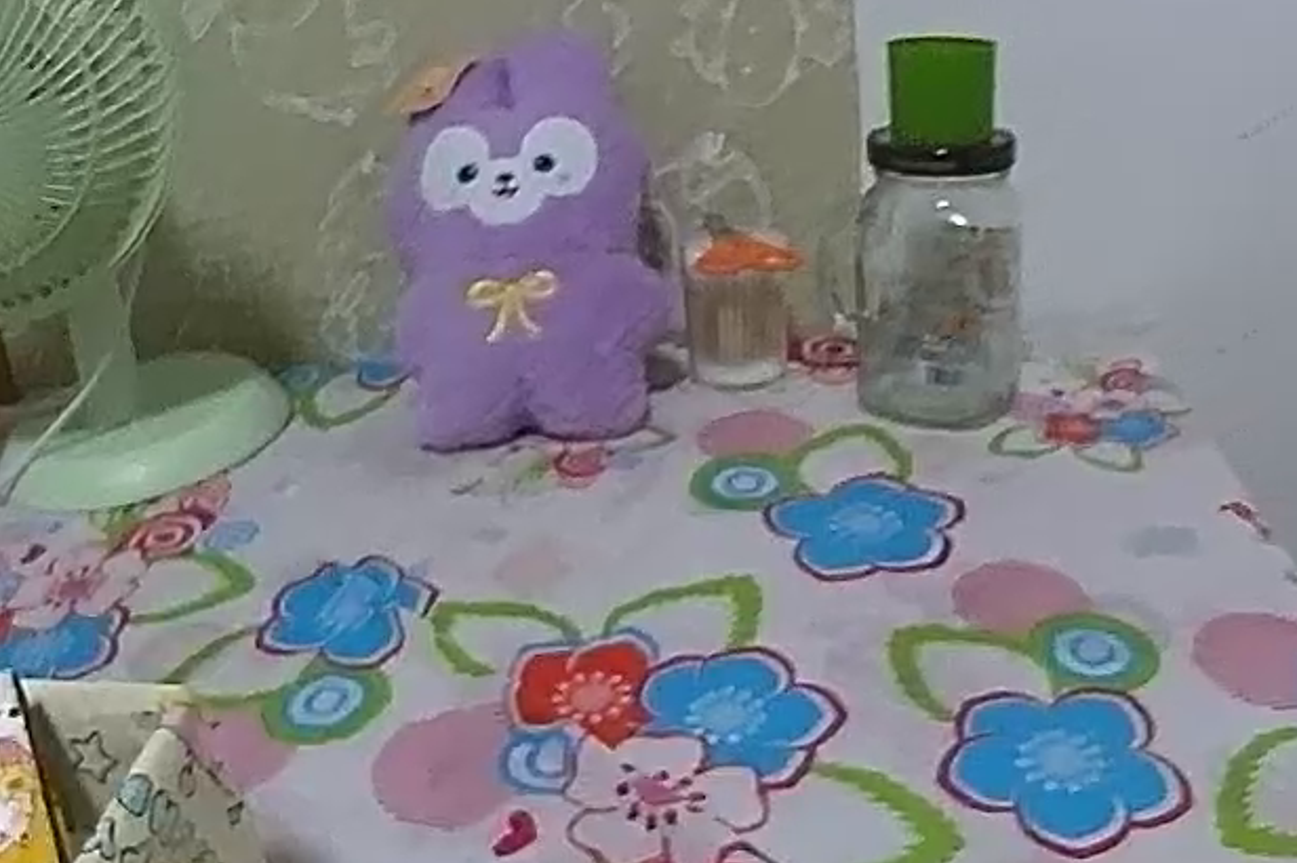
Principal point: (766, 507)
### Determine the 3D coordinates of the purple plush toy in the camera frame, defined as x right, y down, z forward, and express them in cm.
(-11.2, -11.4, 62.6)

